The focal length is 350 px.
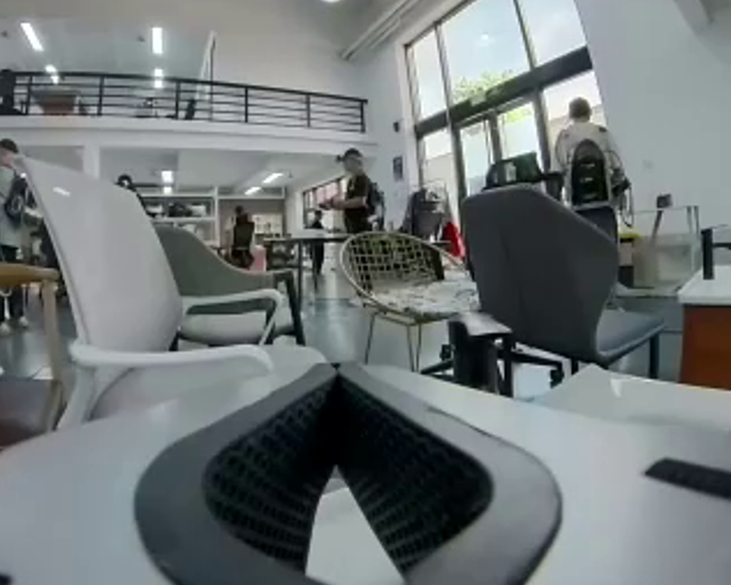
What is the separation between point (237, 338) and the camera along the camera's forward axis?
1.15 meters

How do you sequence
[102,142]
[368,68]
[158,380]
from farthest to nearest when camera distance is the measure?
[368,68] > [102,142] > [158,380]

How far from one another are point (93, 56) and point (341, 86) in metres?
4.79

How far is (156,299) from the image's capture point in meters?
0.76

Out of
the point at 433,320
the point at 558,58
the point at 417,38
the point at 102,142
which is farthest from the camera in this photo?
the point at 417,38

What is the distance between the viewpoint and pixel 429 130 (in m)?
5.28

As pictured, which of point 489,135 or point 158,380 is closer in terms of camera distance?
point 158,380

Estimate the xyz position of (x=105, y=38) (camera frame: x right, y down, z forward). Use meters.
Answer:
(-4.430, -4.039, 3.796)

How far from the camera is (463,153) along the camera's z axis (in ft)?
16.11

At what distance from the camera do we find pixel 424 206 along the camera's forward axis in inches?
197.56

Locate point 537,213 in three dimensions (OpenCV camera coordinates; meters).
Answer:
(0.392, -0.160, 0.739)

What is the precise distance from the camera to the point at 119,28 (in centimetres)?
373.0

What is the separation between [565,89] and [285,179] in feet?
16.09

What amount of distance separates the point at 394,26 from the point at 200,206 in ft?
15.44

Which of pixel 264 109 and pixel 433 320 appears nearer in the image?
pixel 433 320

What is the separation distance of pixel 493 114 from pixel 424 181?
1.72 metres

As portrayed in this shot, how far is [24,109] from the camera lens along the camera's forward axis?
139.72 inches

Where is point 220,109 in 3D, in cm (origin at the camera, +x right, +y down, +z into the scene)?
(-244.4, -299.1, 492.9)

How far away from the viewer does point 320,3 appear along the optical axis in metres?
4.95

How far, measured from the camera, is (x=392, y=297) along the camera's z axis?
1.36 meters

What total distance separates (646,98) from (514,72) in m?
1.88

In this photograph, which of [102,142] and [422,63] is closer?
[102,142]

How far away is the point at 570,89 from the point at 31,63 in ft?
28.65
